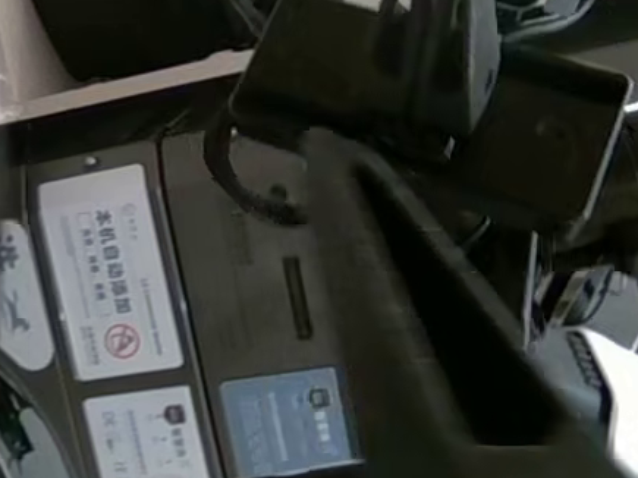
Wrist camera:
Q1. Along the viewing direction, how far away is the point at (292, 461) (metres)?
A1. 0.873m.

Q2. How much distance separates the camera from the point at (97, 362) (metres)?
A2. 0.872m.

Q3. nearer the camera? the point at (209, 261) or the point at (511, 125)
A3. The point at (511, 125).

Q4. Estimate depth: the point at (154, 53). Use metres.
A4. 0.940m.

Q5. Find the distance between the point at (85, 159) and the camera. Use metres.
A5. 0.856m.

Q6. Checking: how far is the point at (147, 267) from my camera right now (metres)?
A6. 0.859m.

